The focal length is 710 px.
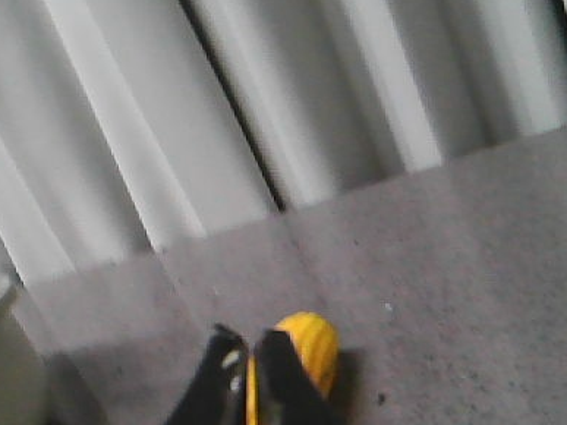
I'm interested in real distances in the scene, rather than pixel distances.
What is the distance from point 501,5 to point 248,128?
26.4 cm

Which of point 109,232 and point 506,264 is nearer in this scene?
point 506,264

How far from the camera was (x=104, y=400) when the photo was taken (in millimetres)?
505

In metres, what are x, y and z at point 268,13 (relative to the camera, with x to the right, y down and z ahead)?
(-0.014, -0.188, 0.672)

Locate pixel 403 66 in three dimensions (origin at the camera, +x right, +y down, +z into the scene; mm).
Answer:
(112, -136, 672)

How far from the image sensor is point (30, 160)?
758 millimetres

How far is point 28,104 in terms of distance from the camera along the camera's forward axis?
0.743 m

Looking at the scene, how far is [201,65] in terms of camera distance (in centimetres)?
70.2

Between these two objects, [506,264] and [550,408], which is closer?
[550,408]

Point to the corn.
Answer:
(311, 350)

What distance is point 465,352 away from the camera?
0.398 metres

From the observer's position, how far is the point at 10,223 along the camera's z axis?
31.75 inches

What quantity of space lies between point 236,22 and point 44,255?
357mm

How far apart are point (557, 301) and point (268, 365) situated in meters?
0.345

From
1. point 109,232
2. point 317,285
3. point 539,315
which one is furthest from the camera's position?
point 109,232

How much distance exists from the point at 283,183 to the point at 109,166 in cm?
19.7

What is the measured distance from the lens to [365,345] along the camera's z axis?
0.441 m

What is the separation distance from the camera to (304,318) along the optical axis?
16.41 inches
